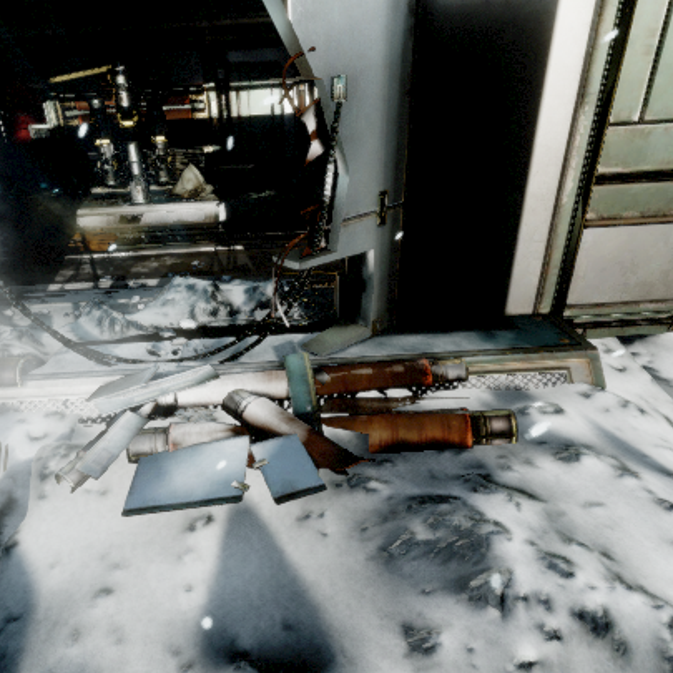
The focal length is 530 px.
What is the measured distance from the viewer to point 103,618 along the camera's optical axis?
8.40 ft

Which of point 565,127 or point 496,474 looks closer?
point 496,474

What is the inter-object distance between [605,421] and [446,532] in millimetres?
1974

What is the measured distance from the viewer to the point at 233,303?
5426 mm

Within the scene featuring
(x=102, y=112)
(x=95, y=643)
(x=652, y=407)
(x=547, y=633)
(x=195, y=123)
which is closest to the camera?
(x=547, y=633)

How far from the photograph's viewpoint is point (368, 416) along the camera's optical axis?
370cm

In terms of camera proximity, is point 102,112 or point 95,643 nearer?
point 95,643

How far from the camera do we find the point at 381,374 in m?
4.25

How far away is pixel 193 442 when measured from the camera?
3489 mm

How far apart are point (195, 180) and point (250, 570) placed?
10.1 m

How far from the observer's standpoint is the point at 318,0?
3407 mm

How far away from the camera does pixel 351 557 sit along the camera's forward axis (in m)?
2.88

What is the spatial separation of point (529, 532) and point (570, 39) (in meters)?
3.70

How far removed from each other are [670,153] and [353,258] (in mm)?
2607

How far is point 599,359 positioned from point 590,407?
1.97 feet

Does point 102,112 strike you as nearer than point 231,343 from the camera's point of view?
No

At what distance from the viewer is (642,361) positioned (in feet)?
16.6

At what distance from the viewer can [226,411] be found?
4.06 meters

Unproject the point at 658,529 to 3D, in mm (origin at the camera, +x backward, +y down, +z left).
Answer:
(-2846, 996, -1612)

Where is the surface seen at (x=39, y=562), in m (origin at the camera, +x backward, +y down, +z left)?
(-2.93, 1.38, 1.81)

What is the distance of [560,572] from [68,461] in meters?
3.11

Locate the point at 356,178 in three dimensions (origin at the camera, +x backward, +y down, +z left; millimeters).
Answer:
(-4117, -1150, -115)

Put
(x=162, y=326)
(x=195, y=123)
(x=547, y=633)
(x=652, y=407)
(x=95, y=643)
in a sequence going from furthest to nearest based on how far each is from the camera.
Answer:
(x=195, y=123), (x=162, y=326), (x=652, y=407), (x=95, y=643), (x=547, y=633)
